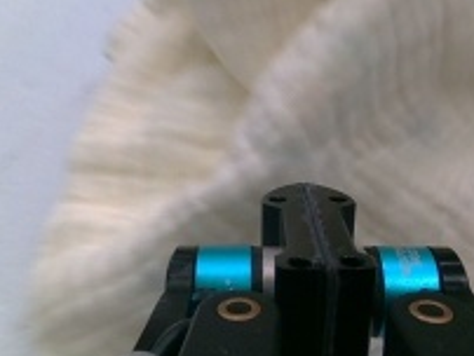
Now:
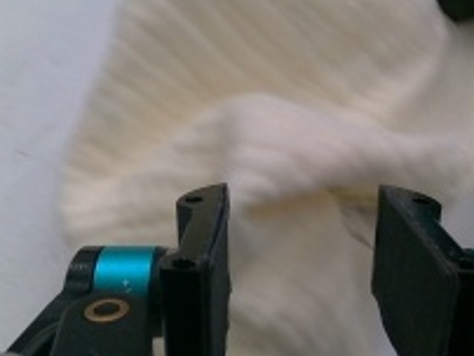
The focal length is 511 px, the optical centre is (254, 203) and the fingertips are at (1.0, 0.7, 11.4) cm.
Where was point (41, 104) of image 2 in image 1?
[8, 130]
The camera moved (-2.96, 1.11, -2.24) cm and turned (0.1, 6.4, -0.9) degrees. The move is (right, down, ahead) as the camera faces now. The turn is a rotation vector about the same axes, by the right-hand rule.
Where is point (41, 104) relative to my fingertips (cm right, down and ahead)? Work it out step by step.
In image 1: (8, 130)
Lens distortion: small
Corrected for the turn = (8, 130) rotated by (-0.1, -6.4, 0.9) degrees = (-65, 122)
Disparity in x = -65 - 41 = -106 px
Pixels from centre = -65 - 254 = -319 px
Depth = (focal length · move right - pixels from centre · move ahead) / disparity = (511 · (-2.96) - (-319) · (-2.24)) / (-106) = (-1512.56 - 714.56) / (-106) = -2227.12 / (-106) = 21.0 cm
Right of the camera = (x - centre x) · depth / focal length = (41 - 254) · 21.0 / 511 = -8.8 cm
Down from the camera = (y - centre y) · depth / focal length = (104 - 203) · 21.0 / 511 = -4.1 cm
From the fingertips = (right, down, depth) - fingertips = (-8.8, -4.1, 21.0) - (1.0, 0.7, 11.4) = (-9.8, -4.8, 9.6) cm
Between the fingers? no
